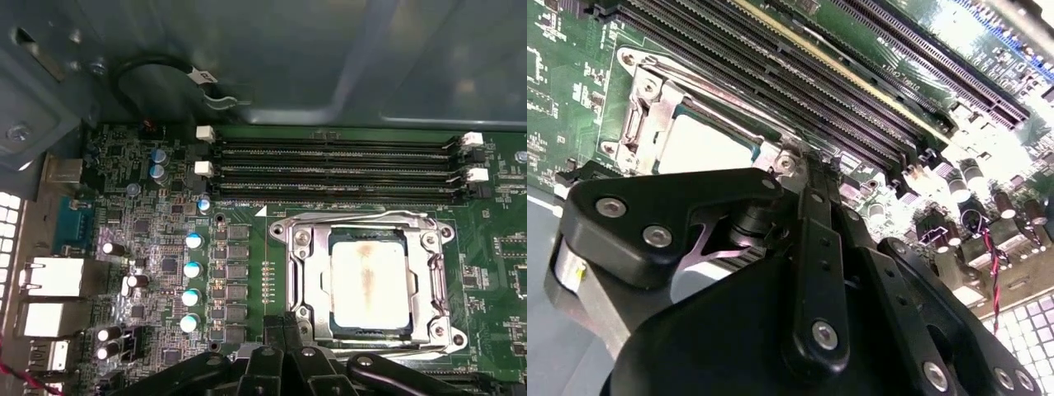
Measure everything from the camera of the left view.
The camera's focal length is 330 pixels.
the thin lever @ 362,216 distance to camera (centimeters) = 17
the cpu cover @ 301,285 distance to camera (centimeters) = 17
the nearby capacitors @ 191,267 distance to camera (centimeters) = 17
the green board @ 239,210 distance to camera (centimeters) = 18
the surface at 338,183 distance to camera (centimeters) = 19
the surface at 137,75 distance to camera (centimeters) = 15
